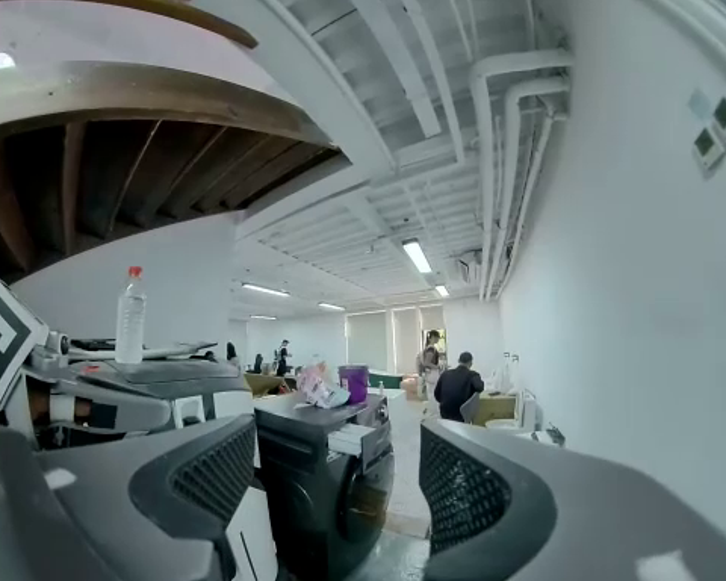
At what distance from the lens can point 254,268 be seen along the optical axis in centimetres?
376.6

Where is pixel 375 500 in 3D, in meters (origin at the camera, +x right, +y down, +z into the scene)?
(0.074, 0.837, 0.714)

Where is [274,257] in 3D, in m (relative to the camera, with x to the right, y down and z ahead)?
(-1.350, -0.515, 3.344)

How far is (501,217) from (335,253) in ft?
7.62

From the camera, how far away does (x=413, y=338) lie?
4820 millimetres

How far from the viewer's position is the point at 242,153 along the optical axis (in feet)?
3.19

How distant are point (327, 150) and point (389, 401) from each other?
3050 mm

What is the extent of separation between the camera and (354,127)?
3.900 ft

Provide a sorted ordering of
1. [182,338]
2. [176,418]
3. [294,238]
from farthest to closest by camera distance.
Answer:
1. [294,238]
2. [182,338]
3. [176,418]

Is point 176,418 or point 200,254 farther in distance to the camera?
point 200,254

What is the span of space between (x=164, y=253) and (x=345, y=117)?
153.4 cm

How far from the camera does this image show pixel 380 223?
2550mm

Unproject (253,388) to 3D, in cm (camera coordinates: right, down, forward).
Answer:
(-77.0, 69.0, 141.7)

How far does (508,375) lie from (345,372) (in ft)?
12.02

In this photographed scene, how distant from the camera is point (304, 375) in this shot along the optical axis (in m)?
1.02

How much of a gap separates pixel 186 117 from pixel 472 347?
5099mm

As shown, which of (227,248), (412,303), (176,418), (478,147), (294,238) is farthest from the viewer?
(412,303)

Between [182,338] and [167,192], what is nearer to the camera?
[167,192]

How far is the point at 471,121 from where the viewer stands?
3.961 feet

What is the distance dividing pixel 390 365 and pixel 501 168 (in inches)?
167.38

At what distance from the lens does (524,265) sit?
2621mm

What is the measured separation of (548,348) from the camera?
1.94 meters

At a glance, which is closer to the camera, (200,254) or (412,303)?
(200,254)
